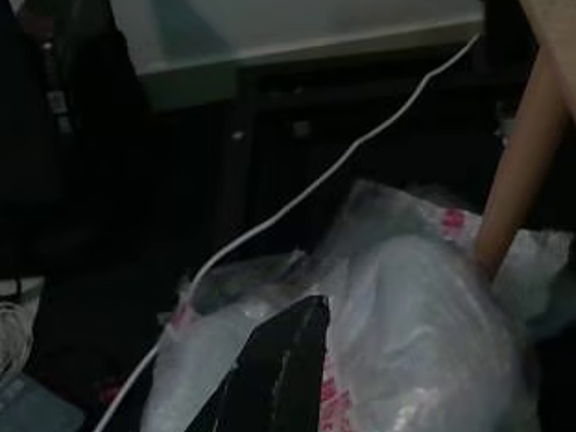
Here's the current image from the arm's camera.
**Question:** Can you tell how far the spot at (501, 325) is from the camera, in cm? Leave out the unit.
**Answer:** 69.7

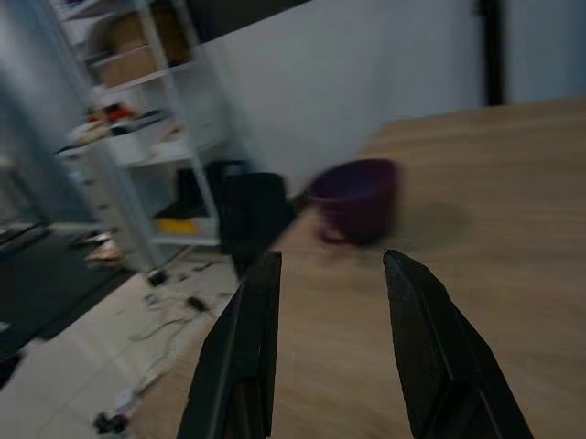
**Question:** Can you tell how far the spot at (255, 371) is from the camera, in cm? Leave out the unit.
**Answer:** 6.5

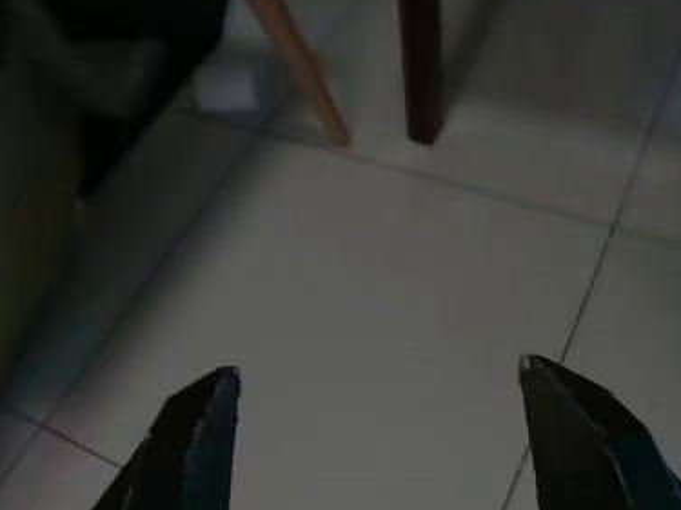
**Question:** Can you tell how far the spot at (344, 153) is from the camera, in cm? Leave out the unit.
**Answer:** 110.5

